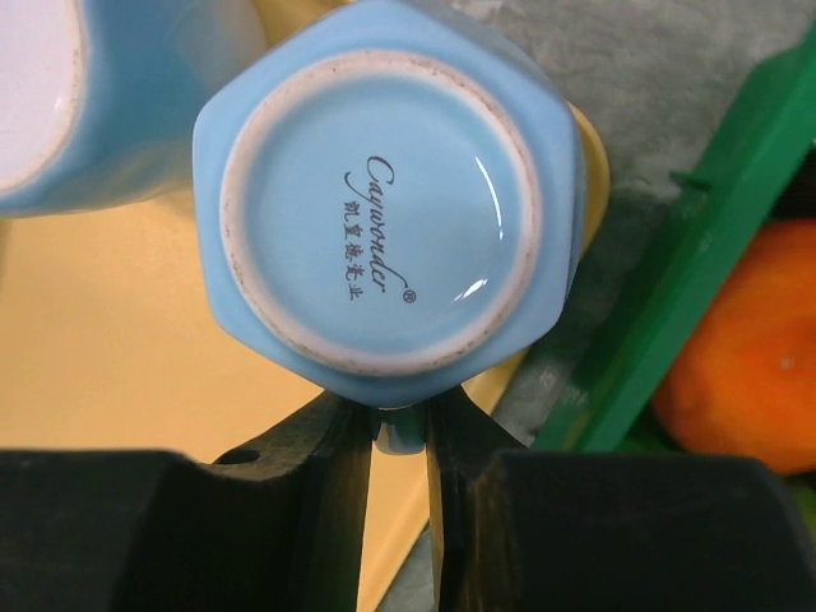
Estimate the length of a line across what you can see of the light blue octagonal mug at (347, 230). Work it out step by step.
Physical size: about 6.1 cm
Endpoints: (215, 314), (560, 96)
Size in pixels = sqrt((560 - 215)^2 + (314 - 96)^2) = 408 px
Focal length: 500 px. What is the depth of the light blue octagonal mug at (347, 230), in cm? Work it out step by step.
Distance = focal length * physical size / size in pixels = 500 * 6.1 / 408 = 7.5 cm
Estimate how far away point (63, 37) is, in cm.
9.7
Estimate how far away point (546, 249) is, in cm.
7.4
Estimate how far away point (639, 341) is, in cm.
14.2
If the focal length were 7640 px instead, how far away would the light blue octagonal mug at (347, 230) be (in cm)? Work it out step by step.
Distance = focal length * physical size / size in pixels = 7640 * 6.1 / 408 = 114.2 cm
